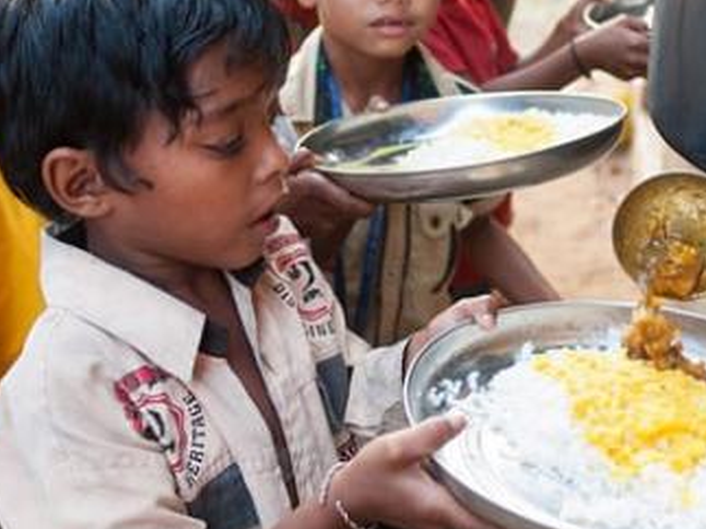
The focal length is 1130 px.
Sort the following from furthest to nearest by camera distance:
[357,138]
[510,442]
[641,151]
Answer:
[641,151]
[357,138]
[510,442]

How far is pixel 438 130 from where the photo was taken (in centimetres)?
220

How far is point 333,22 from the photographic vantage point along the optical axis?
2.29 m

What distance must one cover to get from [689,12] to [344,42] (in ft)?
2.77

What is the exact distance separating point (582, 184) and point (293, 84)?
12.5ft

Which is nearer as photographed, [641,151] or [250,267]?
[250,267]

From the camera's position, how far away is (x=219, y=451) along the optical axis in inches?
57.7

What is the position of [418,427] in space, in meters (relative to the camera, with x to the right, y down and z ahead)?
(0.07, 0.17, 1.19)

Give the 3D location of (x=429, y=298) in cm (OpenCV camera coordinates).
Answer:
(16, 7, 232)

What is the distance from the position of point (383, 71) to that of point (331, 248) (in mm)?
445

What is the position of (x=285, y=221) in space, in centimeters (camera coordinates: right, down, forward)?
(-11, -7, 179)

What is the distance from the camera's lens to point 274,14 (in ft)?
4.86

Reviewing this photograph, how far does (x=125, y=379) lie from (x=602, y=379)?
58 centimetres

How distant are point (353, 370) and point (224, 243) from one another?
36 cm

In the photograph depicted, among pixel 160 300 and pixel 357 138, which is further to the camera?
pixel 357 138

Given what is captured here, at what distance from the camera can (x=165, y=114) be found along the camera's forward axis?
4.55 feet

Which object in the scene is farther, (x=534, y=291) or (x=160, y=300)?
(x=534, y=291)

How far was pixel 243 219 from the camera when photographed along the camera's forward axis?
145cm

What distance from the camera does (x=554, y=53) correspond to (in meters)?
2.56

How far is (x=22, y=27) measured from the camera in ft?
4.59

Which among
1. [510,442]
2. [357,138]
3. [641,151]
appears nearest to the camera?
[510,442]

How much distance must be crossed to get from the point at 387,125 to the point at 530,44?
5653 millimetres

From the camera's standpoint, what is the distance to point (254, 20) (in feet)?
4.67
